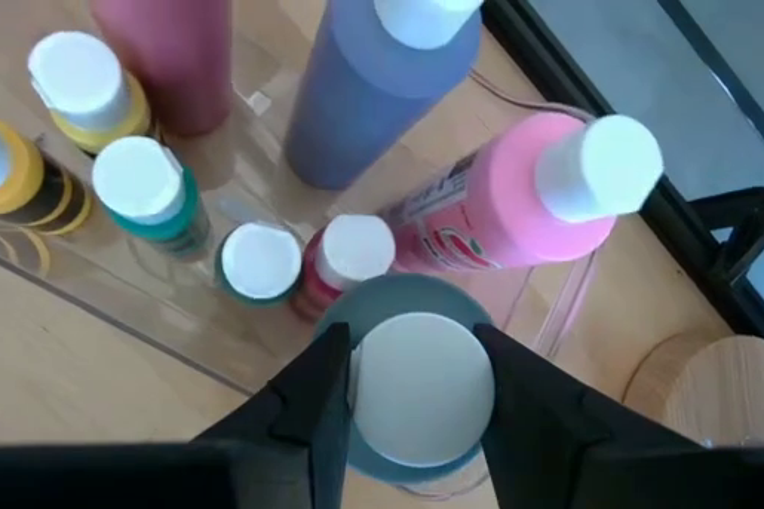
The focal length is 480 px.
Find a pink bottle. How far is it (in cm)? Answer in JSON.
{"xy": [522, 208], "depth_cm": 14.4}
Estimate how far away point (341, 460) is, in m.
0.09
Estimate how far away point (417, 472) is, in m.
0.10
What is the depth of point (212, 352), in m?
0.26
